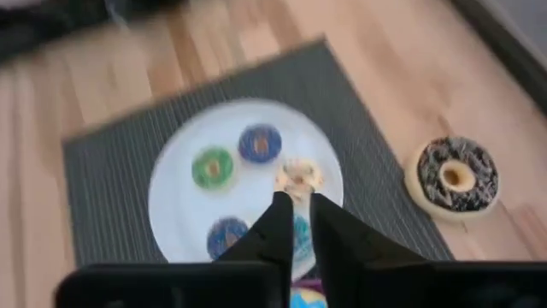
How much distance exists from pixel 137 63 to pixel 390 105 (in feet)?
1.083

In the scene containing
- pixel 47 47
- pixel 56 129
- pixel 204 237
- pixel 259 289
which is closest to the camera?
pixel 259 289

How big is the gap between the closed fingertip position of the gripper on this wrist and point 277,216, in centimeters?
2.8

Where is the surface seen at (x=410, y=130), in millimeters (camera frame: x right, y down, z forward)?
(149, -28, 305)

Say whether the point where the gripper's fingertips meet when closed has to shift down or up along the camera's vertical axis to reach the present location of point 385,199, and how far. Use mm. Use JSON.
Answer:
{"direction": "down", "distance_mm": 26}

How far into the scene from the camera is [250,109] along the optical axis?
307 mm

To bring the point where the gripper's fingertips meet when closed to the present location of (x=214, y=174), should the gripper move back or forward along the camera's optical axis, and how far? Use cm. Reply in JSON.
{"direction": "forward", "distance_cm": 17.7}

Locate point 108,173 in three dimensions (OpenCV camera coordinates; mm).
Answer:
(-195, 20, 321)

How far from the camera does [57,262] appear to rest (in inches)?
11.50

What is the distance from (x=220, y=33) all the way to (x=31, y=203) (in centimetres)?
30.8

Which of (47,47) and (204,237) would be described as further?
(47,47)

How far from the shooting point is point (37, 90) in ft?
1.223

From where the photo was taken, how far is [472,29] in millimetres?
341

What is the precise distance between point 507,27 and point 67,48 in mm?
573

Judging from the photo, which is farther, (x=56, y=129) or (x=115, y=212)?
(x=56, y=129)

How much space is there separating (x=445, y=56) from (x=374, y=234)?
0.346m

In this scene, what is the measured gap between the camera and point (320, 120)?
31.9cm

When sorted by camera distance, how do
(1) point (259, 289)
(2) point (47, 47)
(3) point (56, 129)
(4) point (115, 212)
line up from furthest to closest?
(2) point (47, 47), (3) point (56, 129), (4) point (115, 212), (1) point (259, 289)

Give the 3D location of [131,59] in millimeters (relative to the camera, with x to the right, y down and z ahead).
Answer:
(-198, -132, 376)

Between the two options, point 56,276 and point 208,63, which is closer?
point 56,276

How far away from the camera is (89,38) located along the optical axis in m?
0.396

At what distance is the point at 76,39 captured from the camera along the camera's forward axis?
397mm

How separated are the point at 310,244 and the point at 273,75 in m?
0.205

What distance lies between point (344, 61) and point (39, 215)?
1.310 ft

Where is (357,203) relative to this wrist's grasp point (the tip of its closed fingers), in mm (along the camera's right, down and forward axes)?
(73, 30, 175)

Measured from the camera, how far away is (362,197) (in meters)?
0.286

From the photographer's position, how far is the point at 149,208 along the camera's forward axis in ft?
0.909
